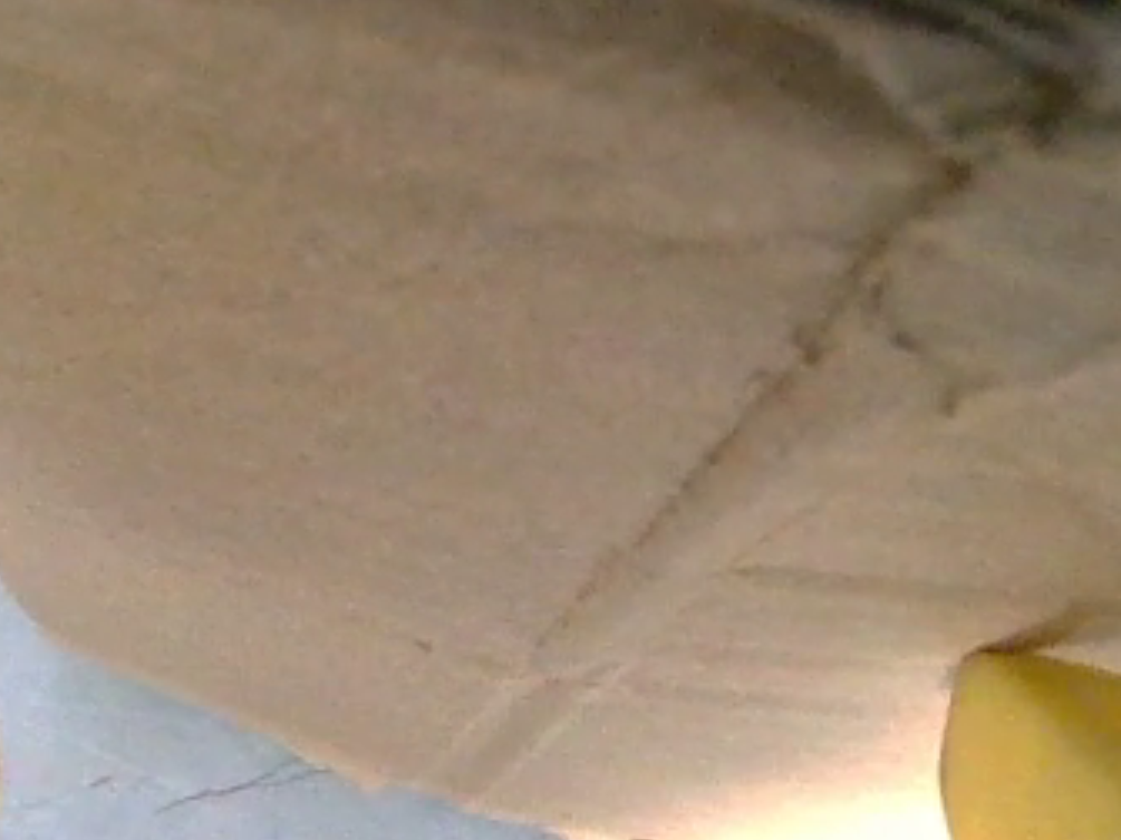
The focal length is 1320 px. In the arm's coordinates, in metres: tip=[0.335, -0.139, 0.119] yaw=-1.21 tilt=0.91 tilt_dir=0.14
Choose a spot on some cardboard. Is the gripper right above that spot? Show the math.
Cardboard: pixel (540, 316)
Spot straight below the gripper: (303, 763)
Gap right in the picture ≈ -0.007 m, ignoring height (the point only appears right of the landing spot because of the viewpoint)
Gap up in the picture ≈ 0.016 m
Picture right, in the arm's axes = (cos(yaw), sin(yaw)) = (cos(-1.21), sin(-1.21)) = (0.353, -0.936)
Picture up, in the arm's axes = (-sin(yaw), cos(yaw)) = (0.936, 0.353)
Move = gap right × picture right + gap up × picture up = -0.007 × (0.353, -0.936) + 0.016 × (0.936, 0.353) = (0.013, 0.012) m
New position = tip + move = (0.335, -0.139) + (0.013, 0.012) = (0.348, -0.127) m
Length of the move = √(0.013² + 0.012²) = 0.018 m
Lined up (within 0.02 m)? 0.018 < 0.02, so yes
